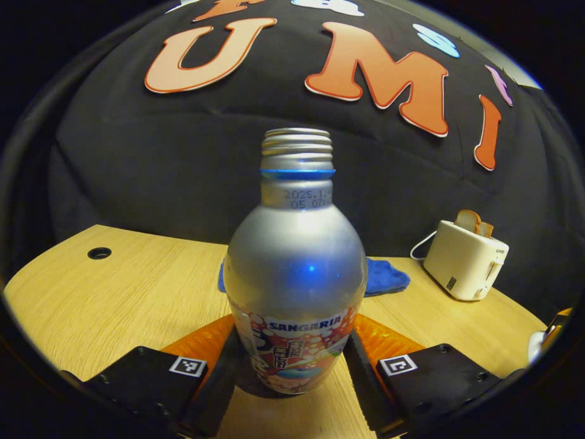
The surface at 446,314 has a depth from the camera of 24.5 centimetres.
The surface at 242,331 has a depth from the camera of 8.8 centimetres.
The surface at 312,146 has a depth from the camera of 7.5 centimetres.
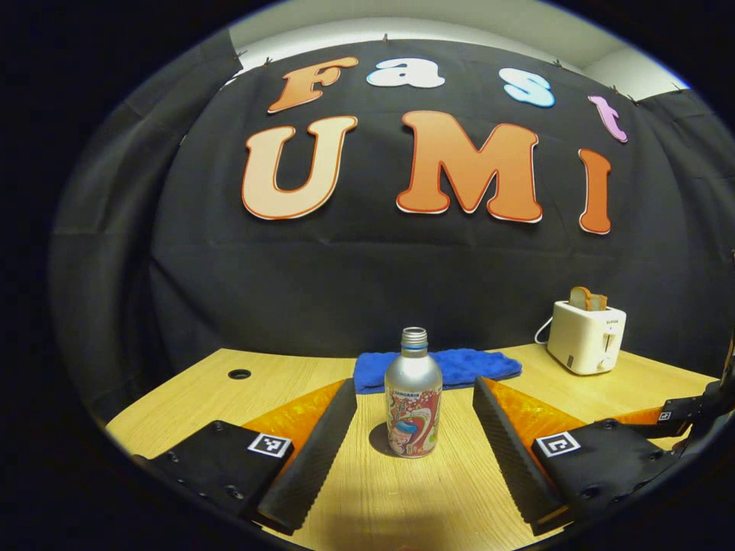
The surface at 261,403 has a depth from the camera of 32.4 centimetres.
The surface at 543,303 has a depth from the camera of 52.7 centimetres.
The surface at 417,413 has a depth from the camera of 19.0 centimetres.
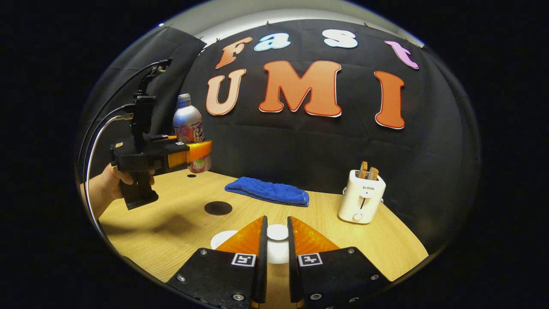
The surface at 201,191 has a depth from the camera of 53.0 centimetres.
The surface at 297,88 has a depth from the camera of 54.6 centimetres.
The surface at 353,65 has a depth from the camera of 40.1 centimetres.
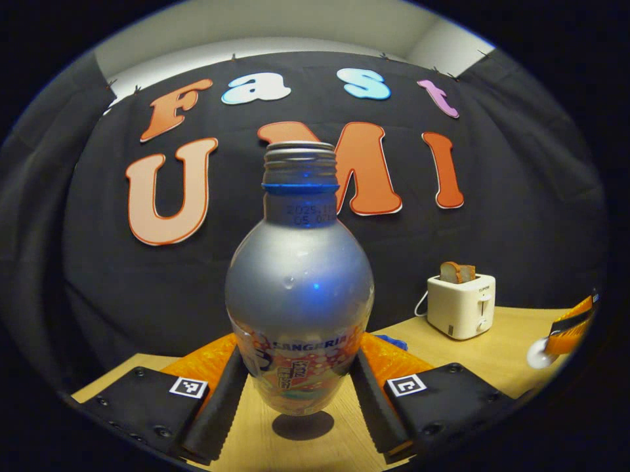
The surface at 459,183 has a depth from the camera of 56.6 centimetres.
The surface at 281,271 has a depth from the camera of 7.1 centimetres.
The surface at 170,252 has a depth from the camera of 40.2 centimetres.
